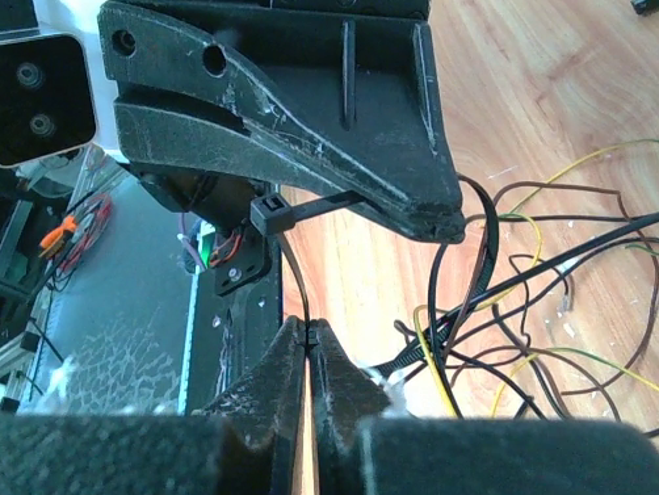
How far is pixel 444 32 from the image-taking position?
509mm

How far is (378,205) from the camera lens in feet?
0.390

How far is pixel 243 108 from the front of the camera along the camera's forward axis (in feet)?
0.467

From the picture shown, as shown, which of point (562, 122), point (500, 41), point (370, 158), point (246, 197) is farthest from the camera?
point (246, 197)

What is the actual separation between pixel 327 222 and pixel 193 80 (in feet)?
1.083

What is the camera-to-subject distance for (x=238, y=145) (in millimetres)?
151

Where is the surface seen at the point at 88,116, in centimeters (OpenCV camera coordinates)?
(-8.7, -4.7, 18.1)

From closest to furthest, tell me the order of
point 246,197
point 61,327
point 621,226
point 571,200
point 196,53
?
point 196,53
point 621,226
point 571,200
point 246,197
point 61,327

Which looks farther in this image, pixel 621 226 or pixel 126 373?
pixel 126 373

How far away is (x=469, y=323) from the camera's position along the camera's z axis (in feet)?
1.090

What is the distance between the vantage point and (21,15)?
0.164 metres

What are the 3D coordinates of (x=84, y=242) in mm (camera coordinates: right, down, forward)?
(-408, -9, 835)

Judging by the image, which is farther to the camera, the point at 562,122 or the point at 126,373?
the point at 126,373

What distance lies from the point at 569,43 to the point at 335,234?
237 millimetres

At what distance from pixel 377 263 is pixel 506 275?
108 millimetres

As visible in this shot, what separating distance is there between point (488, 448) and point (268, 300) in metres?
0.450

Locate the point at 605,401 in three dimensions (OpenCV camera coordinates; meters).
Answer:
(0.142, 0.079, 0.262)

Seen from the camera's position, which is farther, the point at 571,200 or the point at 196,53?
the point at 571,200

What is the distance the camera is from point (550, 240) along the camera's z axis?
0.326 metres

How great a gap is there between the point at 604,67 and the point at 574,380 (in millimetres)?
226

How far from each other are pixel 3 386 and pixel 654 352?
0.870 meters

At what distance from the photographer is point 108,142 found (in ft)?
0.608

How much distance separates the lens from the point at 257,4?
0.521 ft
